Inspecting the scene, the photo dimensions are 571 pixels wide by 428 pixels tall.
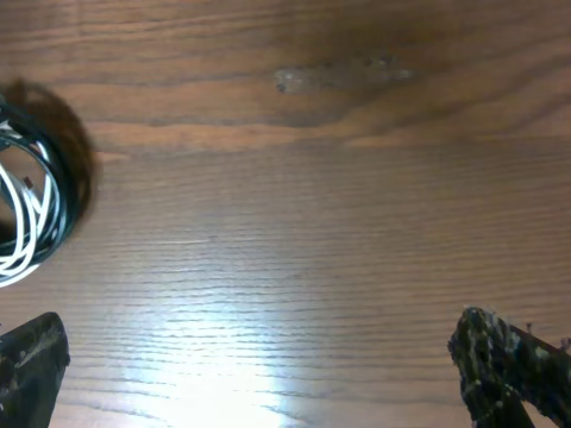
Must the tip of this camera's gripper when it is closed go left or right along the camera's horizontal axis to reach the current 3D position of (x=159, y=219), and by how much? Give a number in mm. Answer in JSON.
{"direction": "left", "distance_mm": 75}

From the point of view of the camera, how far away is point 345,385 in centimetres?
25.3

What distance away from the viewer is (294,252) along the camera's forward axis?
0.249 m

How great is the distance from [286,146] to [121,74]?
11.8 centimetres

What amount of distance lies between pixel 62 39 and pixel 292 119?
0.163 meters

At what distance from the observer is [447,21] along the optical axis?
0.239 m

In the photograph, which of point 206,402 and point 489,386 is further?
point 206,402

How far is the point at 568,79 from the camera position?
0.240 m

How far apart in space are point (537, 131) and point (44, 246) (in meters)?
0.311

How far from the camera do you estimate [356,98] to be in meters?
0.243

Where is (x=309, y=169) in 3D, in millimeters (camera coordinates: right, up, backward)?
(15, 28, -246)

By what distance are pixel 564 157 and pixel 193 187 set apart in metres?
0.226

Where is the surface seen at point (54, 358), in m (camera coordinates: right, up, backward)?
(-0.053, -0.033, -0.084)

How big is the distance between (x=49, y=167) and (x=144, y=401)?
16.8cm

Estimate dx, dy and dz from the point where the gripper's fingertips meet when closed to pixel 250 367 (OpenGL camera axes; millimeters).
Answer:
(-15, -67, -159)

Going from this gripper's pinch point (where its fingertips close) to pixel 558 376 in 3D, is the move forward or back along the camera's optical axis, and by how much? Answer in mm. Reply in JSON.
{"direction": "back", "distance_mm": 26}

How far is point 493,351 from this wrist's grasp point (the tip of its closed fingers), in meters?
0.053

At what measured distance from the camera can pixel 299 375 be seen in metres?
0.253

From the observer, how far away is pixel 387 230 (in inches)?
9.71

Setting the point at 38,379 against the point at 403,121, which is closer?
the point at 38,379

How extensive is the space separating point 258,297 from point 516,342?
185 mm

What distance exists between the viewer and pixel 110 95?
245 mm

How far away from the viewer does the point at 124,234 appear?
0.250 metres

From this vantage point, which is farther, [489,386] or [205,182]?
[205,182]

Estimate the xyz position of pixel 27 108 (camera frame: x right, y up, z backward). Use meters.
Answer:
(-0.175, 0.072, -0.247)
